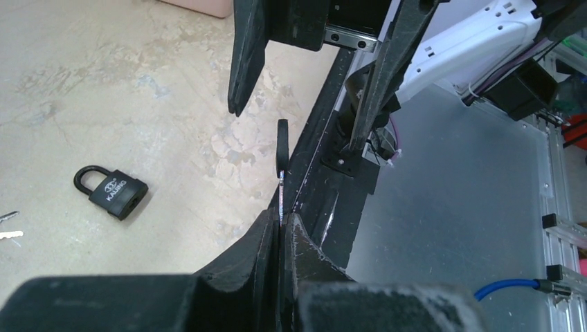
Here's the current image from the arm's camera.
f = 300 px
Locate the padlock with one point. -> <114, 191>
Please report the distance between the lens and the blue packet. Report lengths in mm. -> Not in frame.
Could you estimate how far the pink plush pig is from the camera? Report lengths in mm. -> Not in frame.
